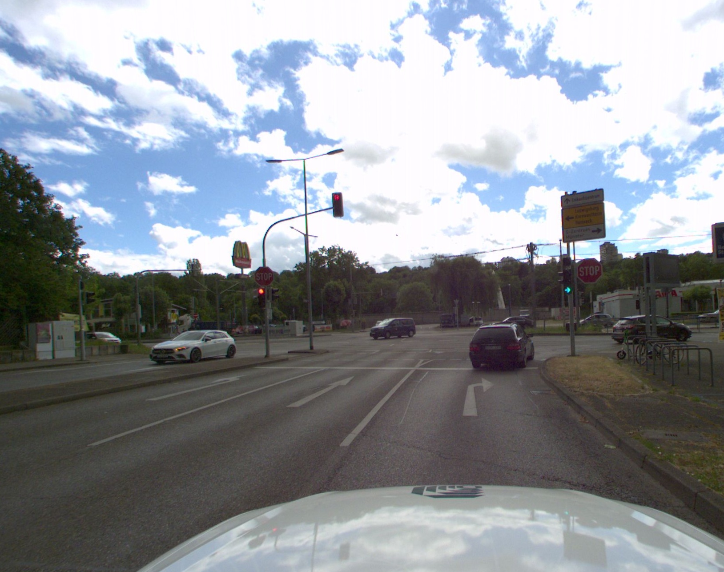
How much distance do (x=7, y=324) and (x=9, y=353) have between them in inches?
82.2

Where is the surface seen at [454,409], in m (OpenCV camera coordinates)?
(1.65, 2.14, 7.23)

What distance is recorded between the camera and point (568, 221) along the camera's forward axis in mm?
14838

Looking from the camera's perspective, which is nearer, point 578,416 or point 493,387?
point 578,416

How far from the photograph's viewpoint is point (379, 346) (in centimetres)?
2883

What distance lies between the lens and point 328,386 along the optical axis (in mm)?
10893

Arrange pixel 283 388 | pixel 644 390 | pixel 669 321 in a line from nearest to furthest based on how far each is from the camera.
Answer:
pixel 644 390, pixel 283 388, pixel 669 321

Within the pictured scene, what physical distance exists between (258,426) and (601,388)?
22.9 ft

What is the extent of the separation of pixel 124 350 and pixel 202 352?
8959 mm

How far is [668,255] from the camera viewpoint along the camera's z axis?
48.0 feet

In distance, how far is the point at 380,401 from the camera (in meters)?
8.44

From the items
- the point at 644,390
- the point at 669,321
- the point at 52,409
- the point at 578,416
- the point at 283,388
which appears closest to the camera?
the point at 578,416

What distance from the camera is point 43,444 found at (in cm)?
637

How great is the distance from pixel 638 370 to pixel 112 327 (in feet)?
284

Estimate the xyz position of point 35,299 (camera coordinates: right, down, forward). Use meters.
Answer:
(-15.76, 0.80, 24.93)

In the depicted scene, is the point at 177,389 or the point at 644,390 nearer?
the point at 644,390

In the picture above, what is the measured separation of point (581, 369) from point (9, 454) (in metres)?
11.5

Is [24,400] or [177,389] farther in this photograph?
[177,389]

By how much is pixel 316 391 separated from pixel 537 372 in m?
6.50

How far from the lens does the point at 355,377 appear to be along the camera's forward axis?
40.8 feet

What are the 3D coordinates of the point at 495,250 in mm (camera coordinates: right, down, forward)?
(11419, -2956, 35123)

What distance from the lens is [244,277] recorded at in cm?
7500

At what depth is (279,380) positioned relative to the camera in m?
12.6
